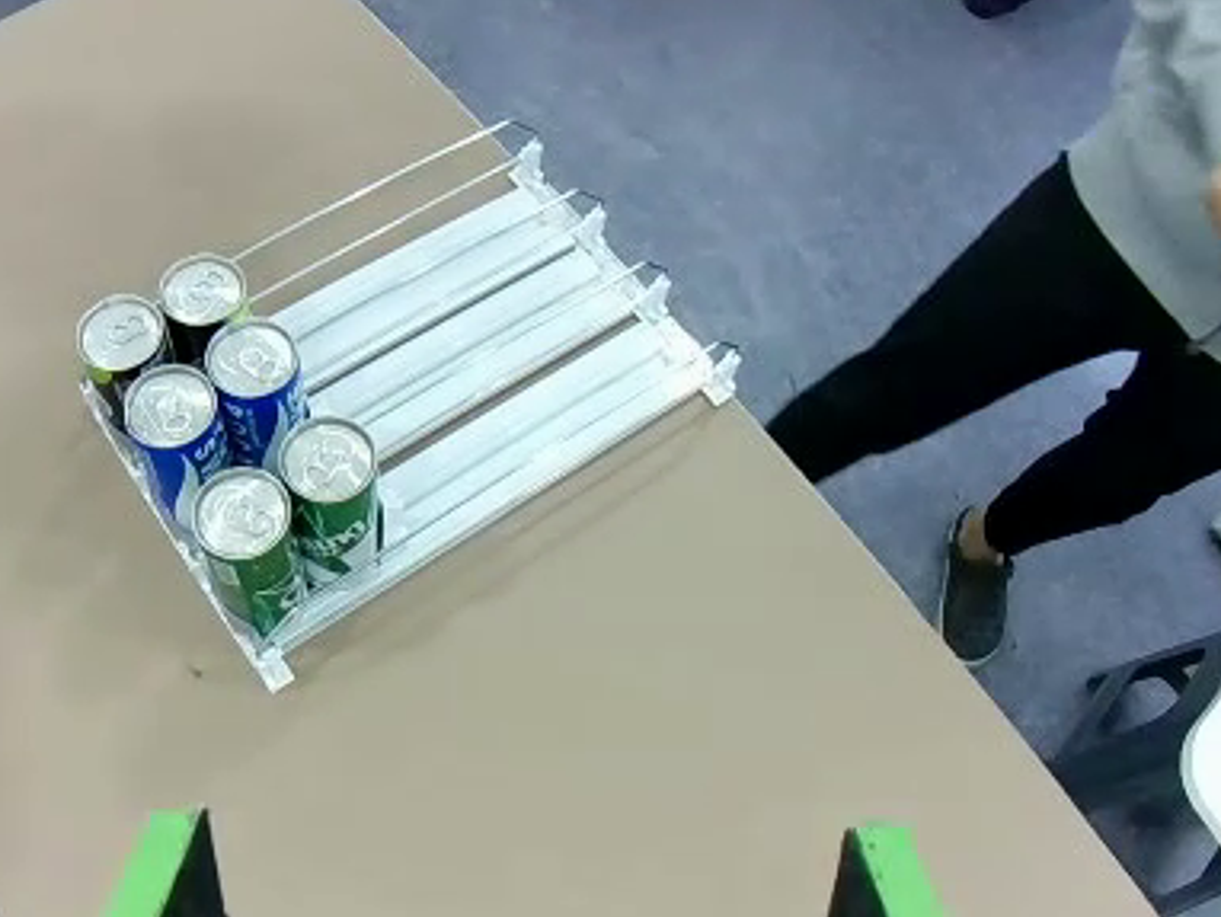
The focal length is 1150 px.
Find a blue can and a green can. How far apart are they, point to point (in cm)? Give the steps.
Blue can: at (257, 369), depth ≈ 61.3 cm
Green can: at (241, 509), depth ≈ 58.1 cm
Offset in the image plane ≈ 7.7 cm
Depth offset = 61.3 - 58.1 = 3.2 cm
Total distance = √(offset in the image plane² + depth offset²) = √(7.7² + 3.2²) = 8.3 cm
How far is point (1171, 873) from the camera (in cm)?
155.2
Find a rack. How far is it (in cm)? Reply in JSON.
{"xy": [497, 353], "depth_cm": 78.8}
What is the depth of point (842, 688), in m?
0.714
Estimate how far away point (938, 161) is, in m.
2.107
